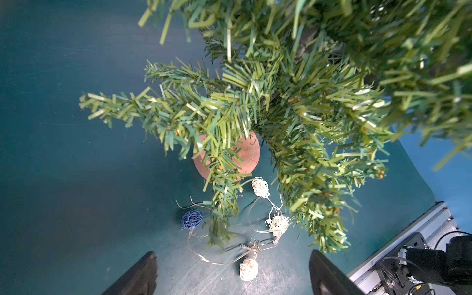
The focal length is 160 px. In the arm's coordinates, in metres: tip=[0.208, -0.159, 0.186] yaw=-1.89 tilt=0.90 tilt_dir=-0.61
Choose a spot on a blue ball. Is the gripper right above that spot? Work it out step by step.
Blue ball: at (191, 218)
Where the gripper would land: (194, 238)
Gap right in the picture ≈ -0.007 m
Gap up in the picture ≈ 0.024 m
Picture right, in the arm's axes = (cos(yaw), sin(yaw)) = (cos(-1.89), sin(-1.89)) = (-0.314, -0.949)
Picture up, in the arm's axes = (-sin(yaw), cos(yaw)) = (0.949, -0.314)
Move = gap right × picture right + gap up × picture up = -0.007 × (-0.314, -0.949) + 0.024 × (0.949, -0.314) = (0.025, -0.001) m
Target = tip + move = (0.208, -0.159) + (0.025, -0.001) = (0.233, -0.160) m
Distance to move = √(0.025² + (-0.001)²) = 0.025 m
Lined up (within 0.02 m)? 0.025 ≥ 0.02, so no
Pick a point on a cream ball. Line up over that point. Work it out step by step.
Cream ball: at (248, 269)
Where the gripper would land: (194, 238)
Gap right in the picture ≈ 0.081 m
Gap up in the picture ≈ -0.042 m
Picture right, in the arm's axes = (cos(yaw), sin(yaw)) = (cos(-1.89), sin(-1.89)) = (-0.314, -0.949)
Picture up, in the arm's axes = (-sin(yaw), cos(yaw)) = (0.949, -0.314)
Move = gap right × picture right + gap up × picture up = 0.081 × (-0.314, -0.949) + (-0.042) × (0.949, -0.314) = (-0.065, -0.064) m
Target = tip + move = (0.208, -0.159) + (-0.065, -0.064) = (0.143, -0.223) m
Distance to move = √((-0.065)² + (-0.064)²) = 0.091 m
Lined up to begin with (within 0.02 m)? 0.091 ≥ 0.02, so no
